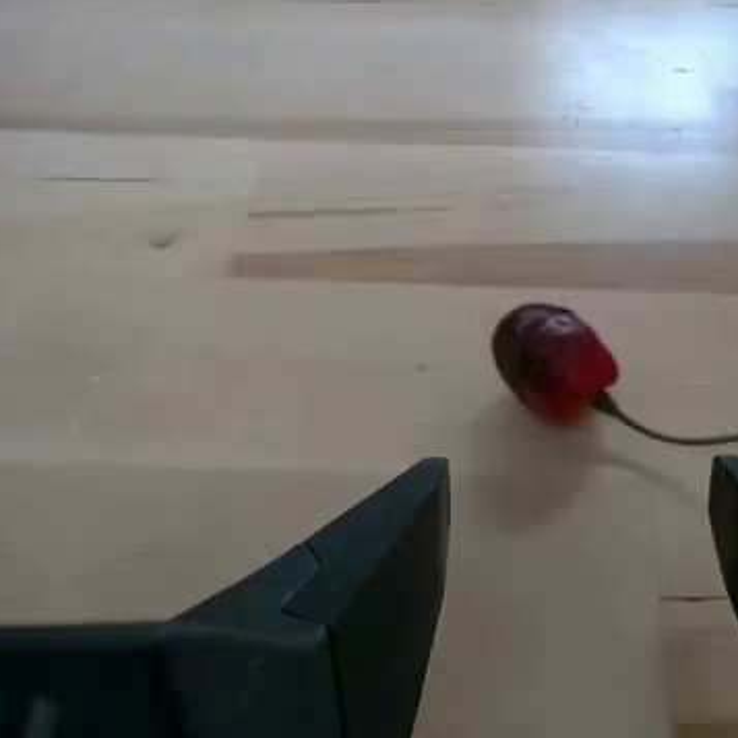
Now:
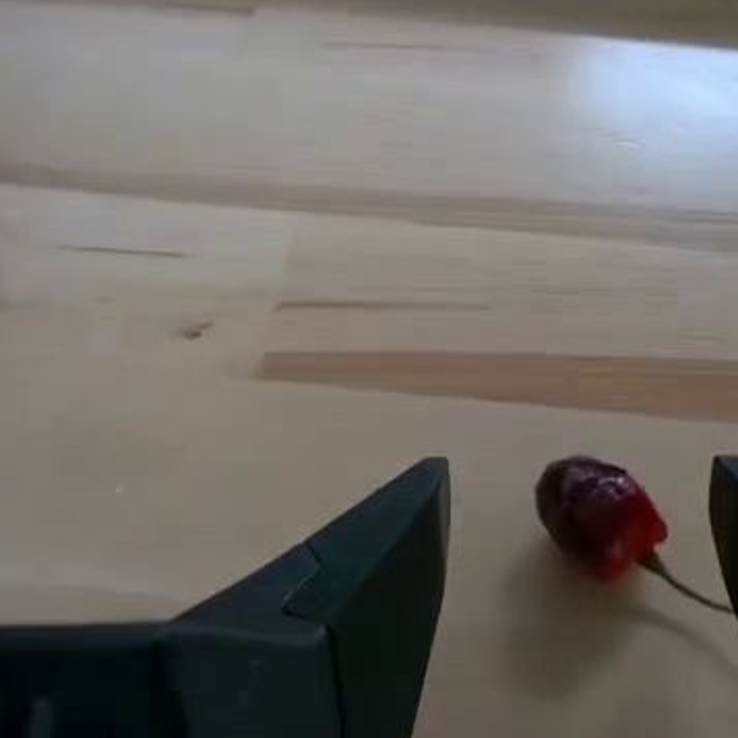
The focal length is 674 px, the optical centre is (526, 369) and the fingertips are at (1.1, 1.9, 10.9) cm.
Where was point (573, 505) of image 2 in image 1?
[525, 343]
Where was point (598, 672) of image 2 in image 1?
[563, 510]
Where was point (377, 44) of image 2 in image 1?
out of view
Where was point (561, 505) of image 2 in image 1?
[514, 344]
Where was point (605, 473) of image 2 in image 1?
[553, 314]
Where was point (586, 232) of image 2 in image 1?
[541, 143]
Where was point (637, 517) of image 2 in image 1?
[586, 355]
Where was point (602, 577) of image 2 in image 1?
[558, 423]
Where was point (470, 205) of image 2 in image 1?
[429, 126]
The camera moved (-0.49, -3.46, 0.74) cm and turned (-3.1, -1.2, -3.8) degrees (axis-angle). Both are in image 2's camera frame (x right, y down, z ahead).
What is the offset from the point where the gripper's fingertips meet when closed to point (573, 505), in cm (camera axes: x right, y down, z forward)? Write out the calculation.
In image 1: (525, 343)
Lens distortion: small
With the camera's turn undone = (525, 343) rotated by (3.1, 1.2, 3.8) degrees = (542, 307)
Shift in y = 307 - 505 = -198 px
Pixels from centre = 307 - 369 = -62 px
Depth = (focal length × move down - pixels from centre × move ahead) / shift = (674 × (-3.46) - (-62) × 0.74) / (-198) = (-2332.04 - (-45.88)) / (-198) = -2286.16 / (-198) = 11.5 cm
Right of the camera = (x - centre x) × depth / focal length = (573 - 526) × 11.5 / 674 = 0.8 cm
Down from the camera = (y - centre y) × depth / focal length = (505 - 369) × 11.5 / 674 = 2.3 cm
From the fingertips = (right, down, depth) - fingertips = (0.8, 2.3, 11.5) - (1.1, 1.9, 10.9) = (-0.3, 0.4, 0.6) cm
If I closed now, would that point be between the fingertips? yes
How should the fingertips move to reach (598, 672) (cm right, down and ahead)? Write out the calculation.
In image 1: (563, 510)
Lens distortion: small
With the camera's turn undone = (563, 510) rotated by (3.1, 1.2, 3.8) degrees = (569, 475)
Shift in y = 475 - 672 = -197 px
Pixels from centre = 475 - 369 = 106 px
Depth = (focal length × move down - pixels from centre × move ahead) / shift = (674 × (-3.46) - 106 × 0.74) / (-197) = (-2332.04 - 78.44) / (-197) = -2410.48 / (-197) = 12.2 cm
Right of the camera = (x - centre x) × depth / focal length = (598 - 526) × 12.2 / 674 = 1.3 cm
Down from the camera = (y - centre y) × depth / focal length = (672 - 369) × 12.2 / 674 = 5.5 cm
From the fingertips = (right, down, depth) - fingertips = (1.3, 5.5, 12.2) - (1.1, 1.9, 10.9) = (0.2, 3.6, 1.3) cm
If I closed now, would that point be between the fingertips? no
